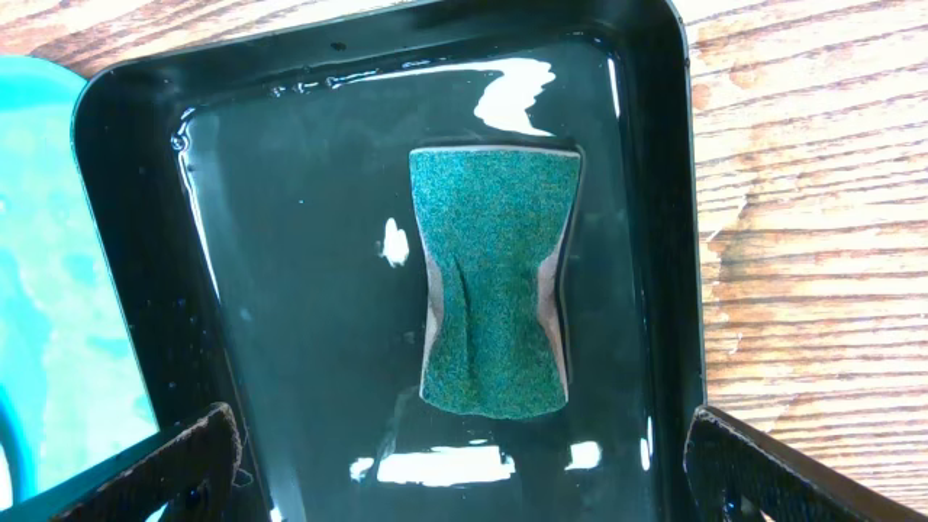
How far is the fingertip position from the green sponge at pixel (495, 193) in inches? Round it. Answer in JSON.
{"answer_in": 3}
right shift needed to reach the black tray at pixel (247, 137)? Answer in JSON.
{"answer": false}
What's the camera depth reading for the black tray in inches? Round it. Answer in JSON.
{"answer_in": 7}
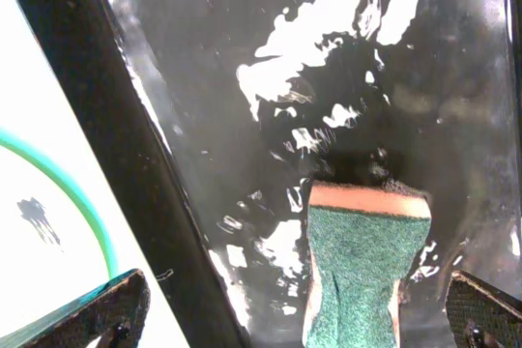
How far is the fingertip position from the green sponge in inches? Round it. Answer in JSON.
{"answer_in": 2}
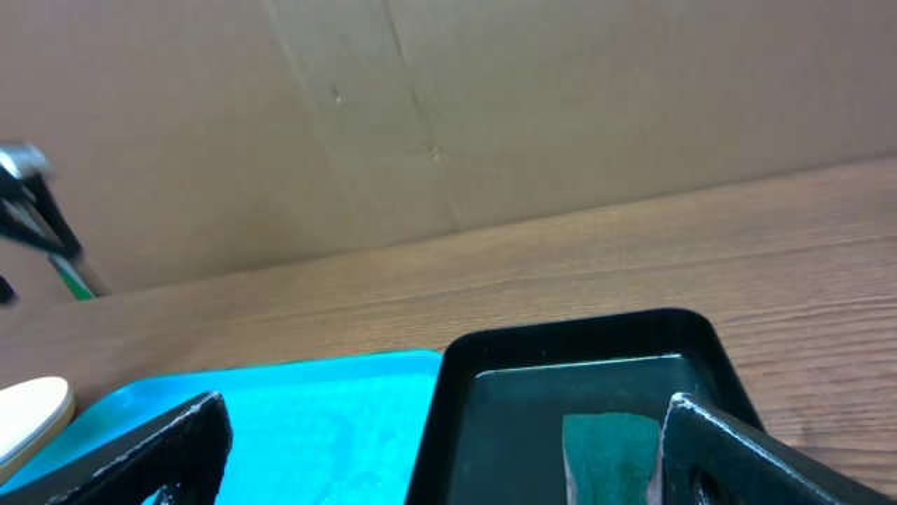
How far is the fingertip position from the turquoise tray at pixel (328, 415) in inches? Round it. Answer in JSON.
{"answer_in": 13}
